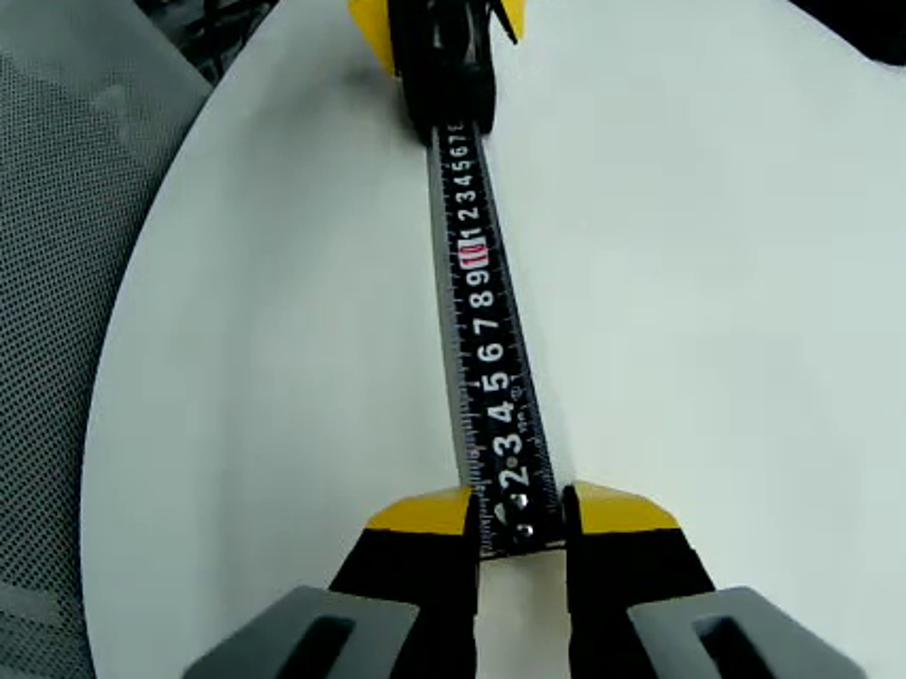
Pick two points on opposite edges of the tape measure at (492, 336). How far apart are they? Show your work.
Real size ≈ 2.4 cm
Edge pixels: (448, 346), (521, 330)
Size in pixels = √((521 − 448)² + (346 − 330)²) = 75 px
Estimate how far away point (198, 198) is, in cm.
21.0
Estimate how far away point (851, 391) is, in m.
0.133
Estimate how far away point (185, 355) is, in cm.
15.5
